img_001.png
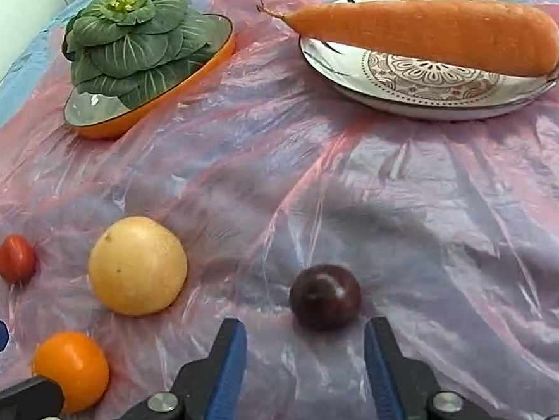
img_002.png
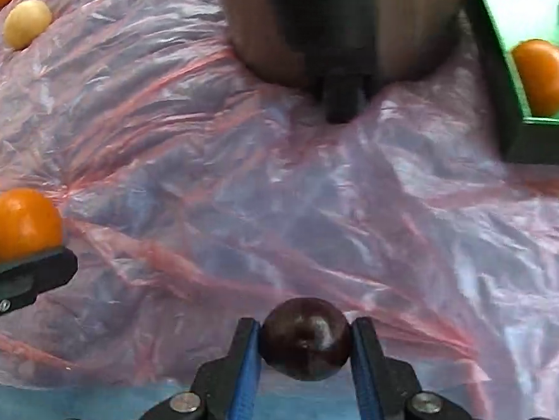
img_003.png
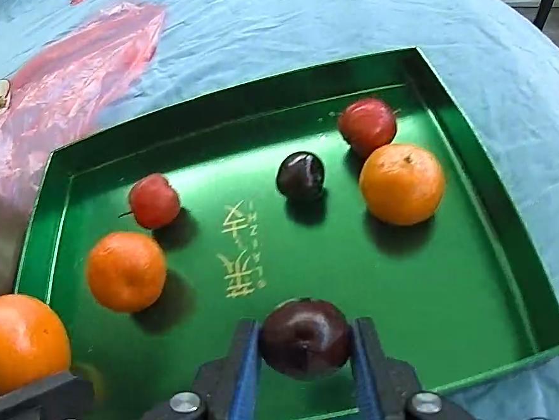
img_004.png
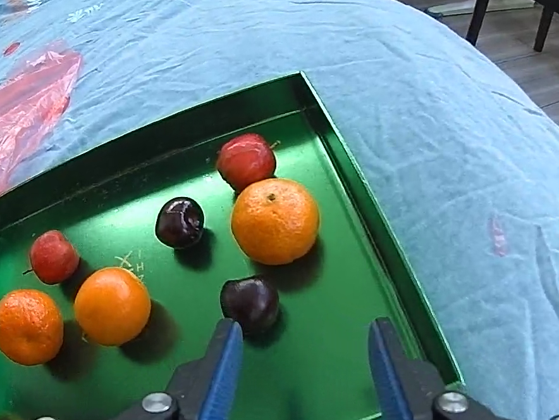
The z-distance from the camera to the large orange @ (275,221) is 18.1 cm.
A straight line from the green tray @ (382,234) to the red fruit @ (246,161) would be 8.7 cm long.
